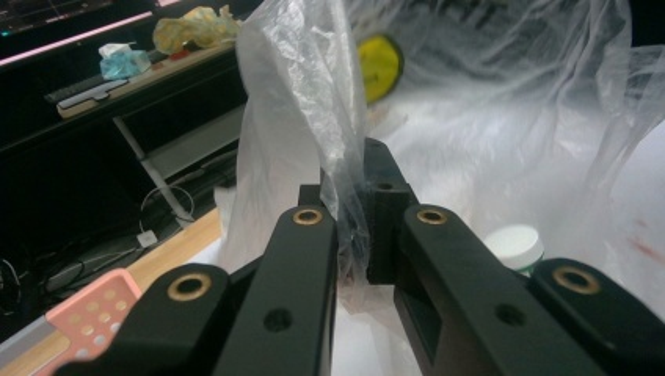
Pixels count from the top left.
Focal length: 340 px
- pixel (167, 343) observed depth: 0.050 metres.
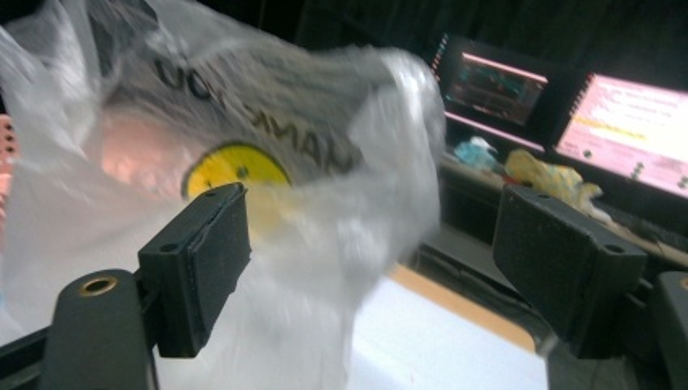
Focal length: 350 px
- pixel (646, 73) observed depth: 1.591 metres.
